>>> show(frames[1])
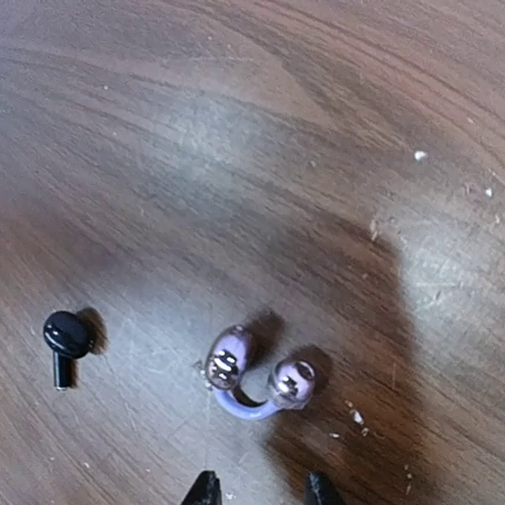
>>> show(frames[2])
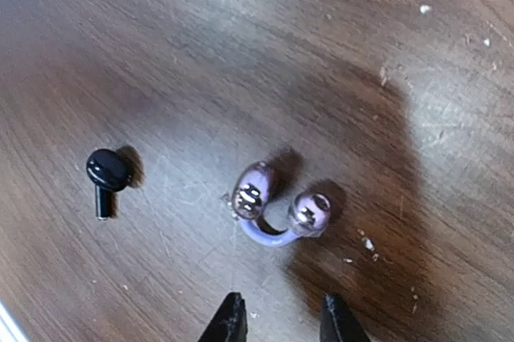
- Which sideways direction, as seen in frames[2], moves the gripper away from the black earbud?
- Right
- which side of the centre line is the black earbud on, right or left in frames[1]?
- Left
